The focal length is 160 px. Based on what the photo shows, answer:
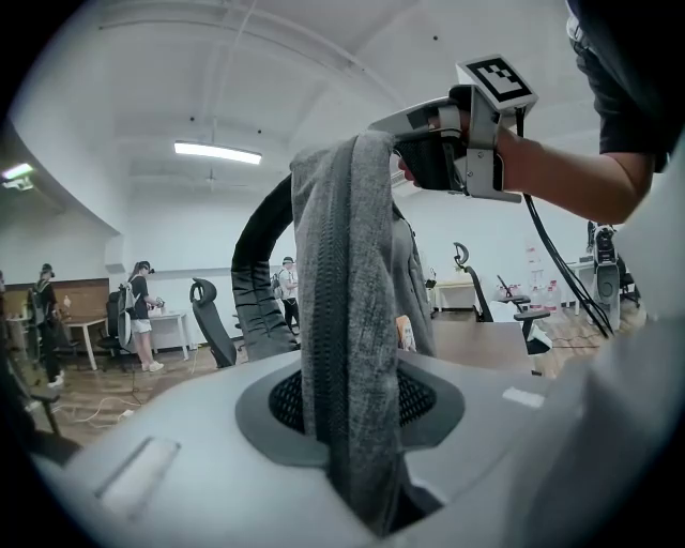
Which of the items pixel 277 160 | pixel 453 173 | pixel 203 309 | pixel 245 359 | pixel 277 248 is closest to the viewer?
pixel 453 173

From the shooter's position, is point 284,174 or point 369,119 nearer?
point 369,119

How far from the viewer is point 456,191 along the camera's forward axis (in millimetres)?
169

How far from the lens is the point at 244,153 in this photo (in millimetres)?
1655

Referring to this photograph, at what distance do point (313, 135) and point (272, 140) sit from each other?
67.4 centimetres

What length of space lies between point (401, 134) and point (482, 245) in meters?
3.608

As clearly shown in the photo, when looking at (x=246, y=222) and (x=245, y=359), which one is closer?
(x=245, y=359)

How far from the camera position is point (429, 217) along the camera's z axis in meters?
3.378

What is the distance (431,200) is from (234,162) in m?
4.115

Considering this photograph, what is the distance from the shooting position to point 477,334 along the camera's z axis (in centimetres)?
51.5

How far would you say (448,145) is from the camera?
0.136m

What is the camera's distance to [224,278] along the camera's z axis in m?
2.663

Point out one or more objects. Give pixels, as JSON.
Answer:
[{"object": "zipper track", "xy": [345, 321]}]

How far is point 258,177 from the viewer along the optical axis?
2.735 meters

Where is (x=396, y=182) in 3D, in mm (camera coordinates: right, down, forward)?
(1094, -1797, 3038)

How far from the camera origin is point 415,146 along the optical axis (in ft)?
0.506

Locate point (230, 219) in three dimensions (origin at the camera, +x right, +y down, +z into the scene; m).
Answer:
(-2.240, -0.962, 2.731)

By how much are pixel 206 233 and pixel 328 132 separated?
9.242 ft
